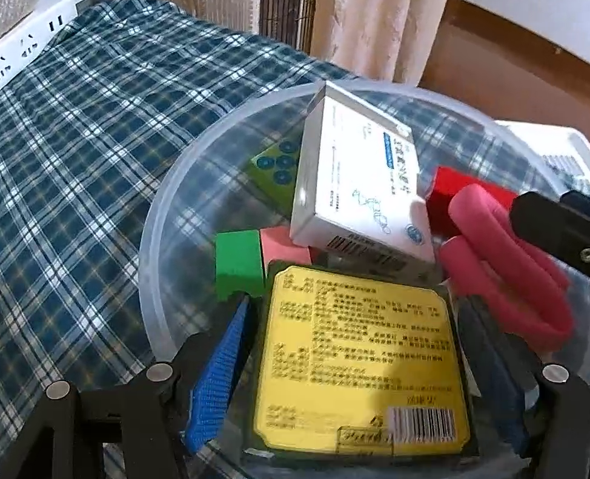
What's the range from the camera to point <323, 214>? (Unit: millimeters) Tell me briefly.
Somewhere near 139 mm.
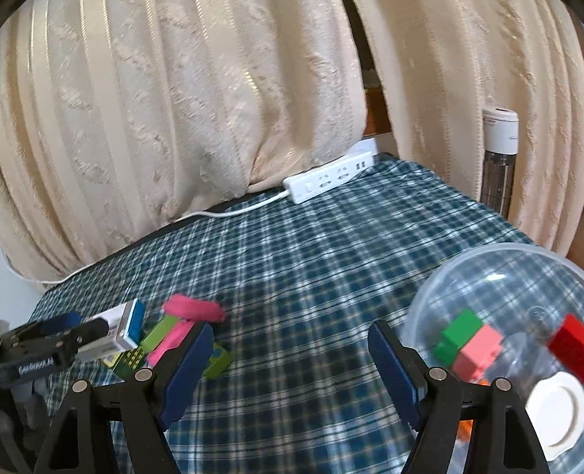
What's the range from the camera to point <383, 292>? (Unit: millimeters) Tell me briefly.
Somewhere near 224 mm.
